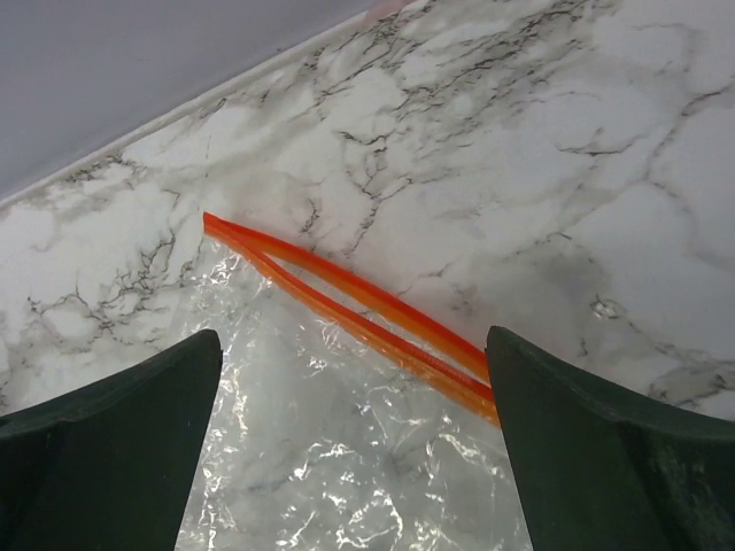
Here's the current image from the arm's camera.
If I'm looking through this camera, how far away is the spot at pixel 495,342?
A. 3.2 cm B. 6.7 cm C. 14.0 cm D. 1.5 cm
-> C
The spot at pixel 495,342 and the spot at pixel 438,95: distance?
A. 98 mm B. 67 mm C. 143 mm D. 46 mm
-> C
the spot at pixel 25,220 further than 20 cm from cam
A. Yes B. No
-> A
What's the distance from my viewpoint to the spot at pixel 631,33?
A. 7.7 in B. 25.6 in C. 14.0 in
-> A
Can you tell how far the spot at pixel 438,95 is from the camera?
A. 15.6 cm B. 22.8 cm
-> B
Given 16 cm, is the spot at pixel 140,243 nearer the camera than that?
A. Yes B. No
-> B
